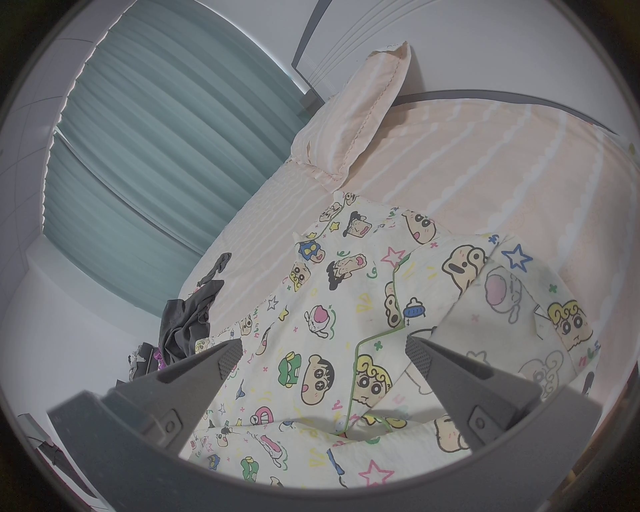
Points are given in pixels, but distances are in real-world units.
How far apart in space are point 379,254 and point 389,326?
7.9 centimetres

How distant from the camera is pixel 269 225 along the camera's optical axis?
529mm

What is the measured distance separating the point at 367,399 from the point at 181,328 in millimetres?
574

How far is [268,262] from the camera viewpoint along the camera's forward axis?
0.391 meters

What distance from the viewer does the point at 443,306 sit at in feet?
0.411

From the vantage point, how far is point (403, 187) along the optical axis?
24.9 centimetres

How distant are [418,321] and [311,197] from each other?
376 mm

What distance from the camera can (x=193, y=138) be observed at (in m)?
1.006

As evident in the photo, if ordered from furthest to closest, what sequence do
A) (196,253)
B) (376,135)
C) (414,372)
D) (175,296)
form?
(175,296) > (196,253) > (376,135) > (414,372)

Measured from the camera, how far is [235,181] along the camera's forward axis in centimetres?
131.8

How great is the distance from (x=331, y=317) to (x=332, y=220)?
17.6 cm

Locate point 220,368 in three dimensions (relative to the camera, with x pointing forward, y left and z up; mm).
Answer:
(65, 47, -53)

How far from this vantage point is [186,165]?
1.102m

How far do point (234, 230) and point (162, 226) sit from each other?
114.3 cm

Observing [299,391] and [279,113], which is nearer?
[299,391]

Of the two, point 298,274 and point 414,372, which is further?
point 298,274

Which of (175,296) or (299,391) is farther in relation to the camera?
(175,296)

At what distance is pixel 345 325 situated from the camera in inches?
7.11

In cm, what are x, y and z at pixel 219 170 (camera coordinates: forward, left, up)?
(122.5, 84.3, 71.4)

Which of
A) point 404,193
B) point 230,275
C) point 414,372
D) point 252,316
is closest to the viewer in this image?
point 414,372

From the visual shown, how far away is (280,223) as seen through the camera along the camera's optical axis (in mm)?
473

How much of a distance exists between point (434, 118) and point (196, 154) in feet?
5.212

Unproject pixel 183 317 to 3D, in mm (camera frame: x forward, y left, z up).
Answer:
(457, 450, -202)
